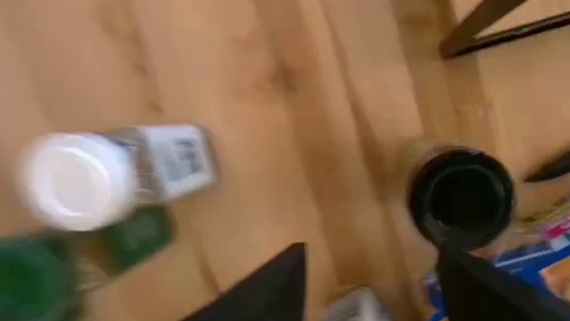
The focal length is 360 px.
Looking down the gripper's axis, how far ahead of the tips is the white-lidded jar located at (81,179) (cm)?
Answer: About 6.0 cm along the axis.
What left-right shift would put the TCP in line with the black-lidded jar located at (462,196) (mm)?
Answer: Just about 39 mm right.
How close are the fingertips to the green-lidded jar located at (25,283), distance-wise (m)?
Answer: Distance is 0.182 m.
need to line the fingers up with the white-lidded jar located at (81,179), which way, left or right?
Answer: Should be left.
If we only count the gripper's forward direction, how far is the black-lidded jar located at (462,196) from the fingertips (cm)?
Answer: 4.2 cm in the pointing direction.
